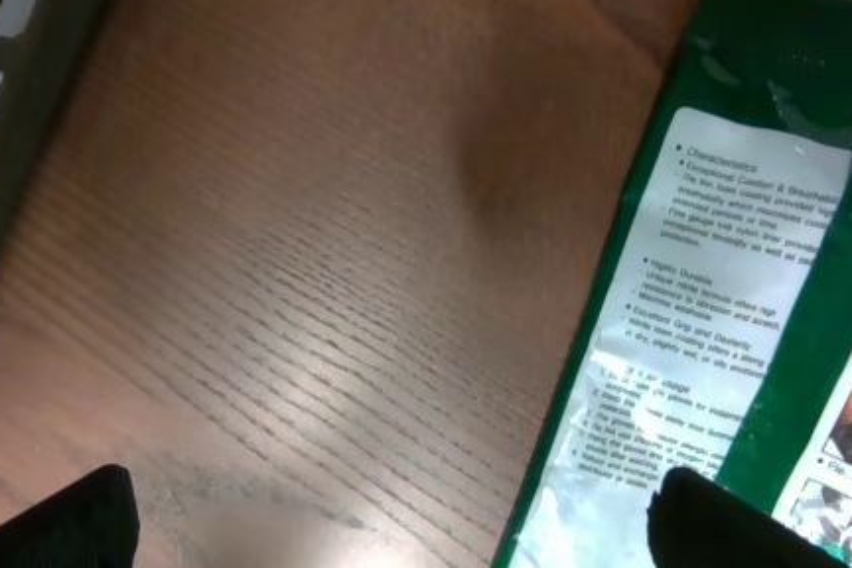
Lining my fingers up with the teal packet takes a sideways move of 0.120 m to the right.
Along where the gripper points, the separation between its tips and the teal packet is 0.087 m.
